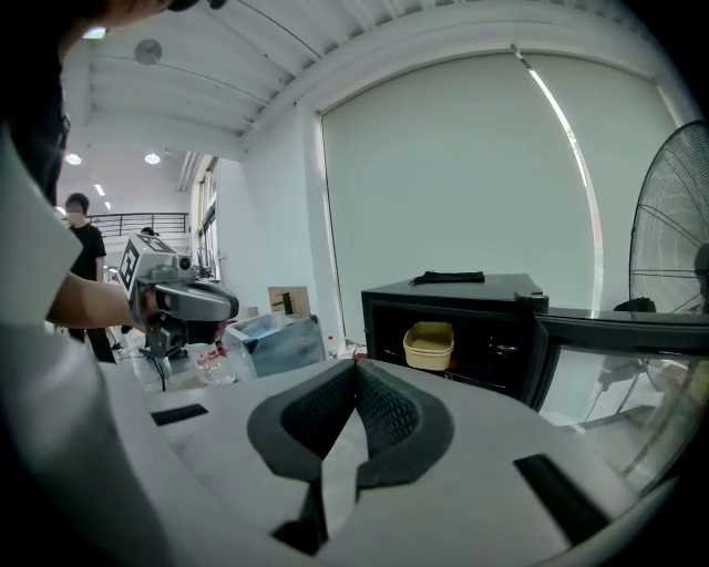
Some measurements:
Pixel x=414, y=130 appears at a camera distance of 0.89 m.
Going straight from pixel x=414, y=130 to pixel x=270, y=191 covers 1.33 m.
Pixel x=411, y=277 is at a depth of 1.09 m.
